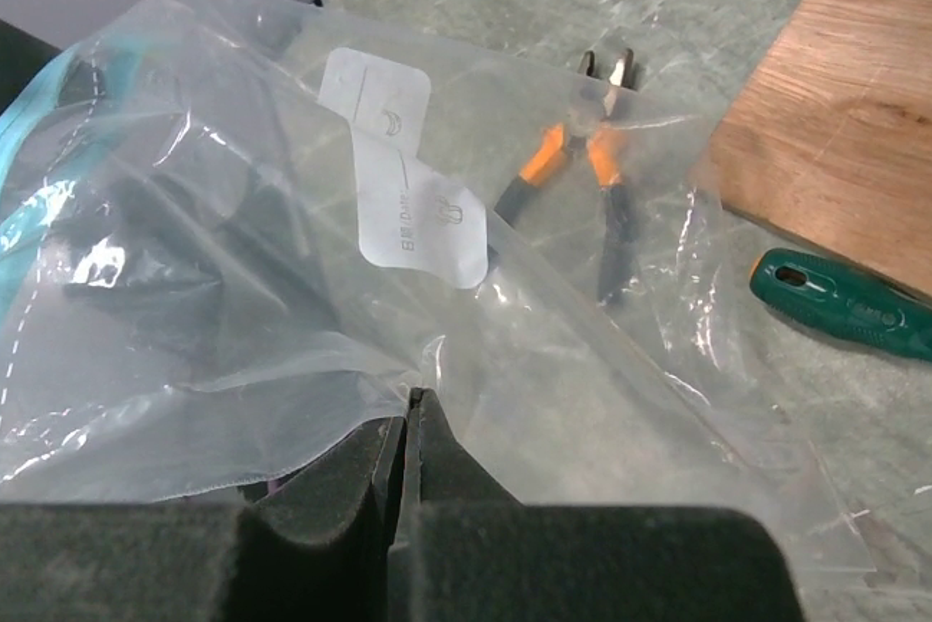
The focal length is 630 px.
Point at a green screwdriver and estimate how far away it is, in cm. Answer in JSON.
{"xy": [879, 316], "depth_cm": 22.8}
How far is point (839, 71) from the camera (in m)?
0.262
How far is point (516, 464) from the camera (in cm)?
33.0
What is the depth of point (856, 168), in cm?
25.0
